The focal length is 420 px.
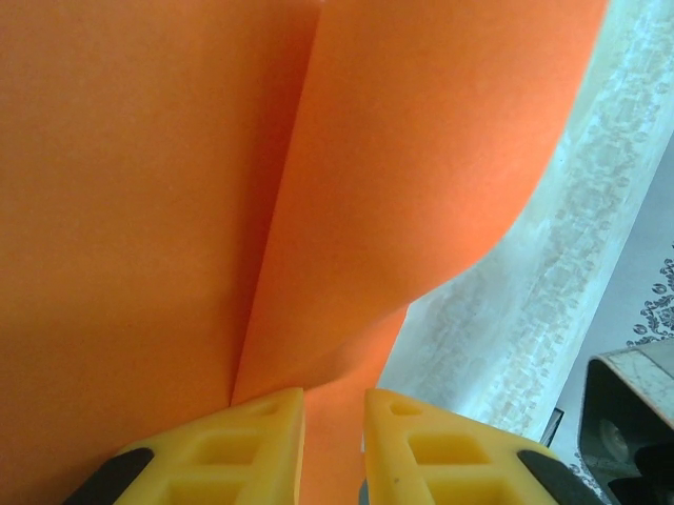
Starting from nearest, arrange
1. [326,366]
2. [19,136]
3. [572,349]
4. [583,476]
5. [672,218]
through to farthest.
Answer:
[19,136] → [326,366] → [572,349] → [672,218] → [583,476]

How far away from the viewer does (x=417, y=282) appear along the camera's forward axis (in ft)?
0.268

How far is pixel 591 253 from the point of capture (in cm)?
31.6

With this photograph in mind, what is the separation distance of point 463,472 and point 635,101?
27.3 centimetres

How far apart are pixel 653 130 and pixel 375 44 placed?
14.59 inches

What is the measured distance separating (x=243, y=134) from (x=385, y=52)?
0.025 meters

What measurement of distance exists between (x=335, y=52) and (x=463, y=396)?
17.7cm

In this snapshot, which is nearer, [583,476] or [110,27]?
[110,27]

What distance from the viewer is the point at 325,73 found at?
0.063m

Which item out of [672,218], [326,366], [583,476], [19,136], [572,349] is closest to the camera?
[19,136]

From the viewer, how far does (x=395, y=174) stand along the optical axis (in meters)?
0.071

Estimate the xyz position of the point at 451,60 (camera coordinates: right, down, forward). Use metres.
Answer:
(0.019, -0.031, 0.064)

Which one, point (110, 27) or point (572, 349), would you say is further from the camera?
point (572, 349)

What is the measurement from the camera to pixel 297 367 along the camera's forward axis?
0.267 ft

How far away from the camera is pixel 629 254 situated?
0.533m

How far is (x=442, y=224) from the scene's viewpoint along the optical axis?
77 mm

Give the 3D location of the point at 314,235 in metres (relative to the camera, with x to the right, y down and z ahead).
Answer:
(-0.003, -0.004, 0.072)

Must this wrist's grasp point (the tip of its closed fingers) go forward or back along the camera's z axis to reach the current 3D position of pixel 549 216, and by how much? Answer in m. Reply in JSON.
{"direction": "forward", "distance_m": 0.100}

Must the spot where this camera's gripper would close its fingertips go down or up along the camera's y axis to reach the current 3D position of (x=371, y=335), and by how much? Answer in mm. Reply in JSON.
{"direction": "up", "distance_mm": 17}

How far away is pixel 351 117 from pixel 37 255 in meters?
0.047

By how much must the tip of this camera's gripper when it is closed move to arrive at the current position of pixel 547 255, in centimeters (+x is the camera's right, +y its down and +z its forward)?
(11.3, -3.5, 12.2)

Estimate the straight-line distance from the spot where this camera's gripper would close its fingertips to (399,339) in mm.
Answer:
36

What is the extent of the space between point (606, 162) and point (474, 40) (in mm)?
228

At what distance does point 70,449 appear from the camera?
59 mm

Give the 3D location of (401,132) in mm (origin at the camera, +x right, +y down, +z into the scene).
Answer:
(12, -20, 68)

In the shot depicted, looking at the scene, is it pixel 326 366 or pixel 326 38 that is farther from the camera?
pixel 326 366

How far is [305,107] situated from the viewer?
6.5 centimetres
